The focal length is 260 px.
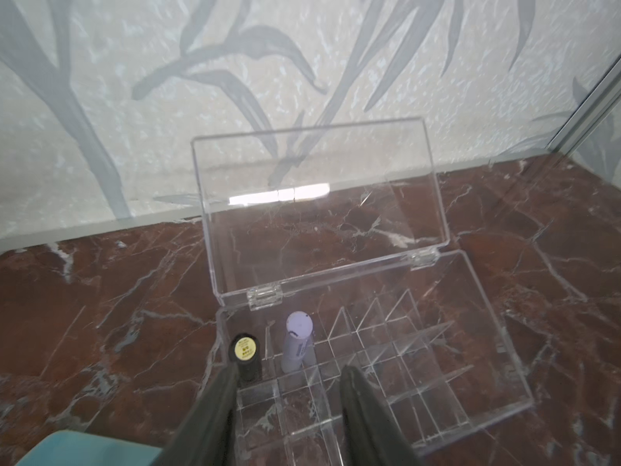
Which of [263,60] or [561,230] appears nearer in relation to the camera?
[263,60]

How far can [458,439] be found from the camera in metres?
0.21

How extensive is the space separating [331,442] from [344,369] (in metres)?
0.14

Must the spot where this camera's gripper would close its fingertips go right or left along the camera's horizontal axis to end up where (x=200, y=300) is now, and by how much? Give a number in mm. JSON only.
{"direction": "left", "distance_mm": 101}

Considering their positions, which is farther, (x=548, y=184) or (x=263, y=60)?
(x=548, y=184)

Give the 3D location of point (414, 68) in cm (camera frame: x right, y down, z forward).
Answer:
(13.4, -20.2, 35.5)

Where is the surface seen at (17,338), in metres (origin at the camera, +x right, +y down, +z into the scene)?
(-0.255, 0.086, 0.204)

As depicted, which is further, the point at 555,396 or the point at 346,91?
the point at 346,91

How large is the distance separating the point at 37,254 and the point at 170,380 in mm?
207

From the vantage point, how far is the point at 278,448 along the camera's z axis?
0.19m

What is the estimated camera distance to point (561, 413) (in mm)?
238

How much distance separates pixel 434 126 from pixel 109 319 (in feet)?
1.64

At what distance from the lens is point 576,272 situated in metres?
0.35

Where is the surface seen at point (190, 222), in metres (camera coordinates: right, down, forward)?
(-0.150, -0.013, 0.312)

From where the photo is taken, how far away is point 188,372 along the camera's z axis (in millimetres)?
210

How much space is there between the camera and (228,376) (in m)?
0.08

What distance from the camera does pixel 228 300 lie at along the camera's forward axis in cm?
15.2

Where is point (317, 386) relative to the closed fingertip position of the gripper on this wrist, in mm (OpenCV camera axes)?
(13, 67, 119)

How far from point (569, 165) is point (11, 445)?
2.642 feet

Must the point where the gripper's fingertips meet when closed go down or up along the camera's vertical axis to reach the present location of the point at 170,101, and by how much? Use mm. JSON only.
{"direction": "up", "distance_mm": 180}

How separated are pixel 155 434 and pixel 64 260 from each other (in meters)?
0.20

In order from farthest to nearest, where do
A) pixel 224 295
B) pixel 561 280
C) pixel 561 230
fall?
pixel 561 230 > pixel 561 280 > pixel 224 295

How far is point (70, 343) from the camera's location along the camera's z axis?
0.684 ft

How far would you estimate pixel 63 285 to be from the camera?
23.8 centimetres

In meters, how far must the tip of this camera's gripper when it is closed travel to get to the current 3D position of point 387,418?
0.04

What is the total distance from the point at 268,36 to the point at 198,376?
0.31m

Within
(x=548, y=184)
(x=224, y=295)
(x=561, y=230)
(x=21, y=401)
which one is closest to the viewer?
(x=224, y=295)
